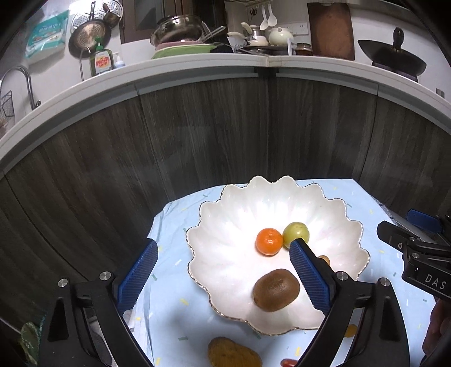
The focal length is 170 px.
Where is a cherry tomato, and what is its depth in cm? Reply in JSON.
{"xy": [270, 241], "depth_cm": 25.8}
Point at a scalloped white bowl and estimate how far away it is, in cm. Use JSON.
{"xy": [226, 265], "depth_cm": 26.2}
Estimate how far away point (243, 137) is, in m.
0.57
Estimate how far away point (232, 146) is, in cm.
55.6
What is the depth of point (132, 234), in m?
0.45
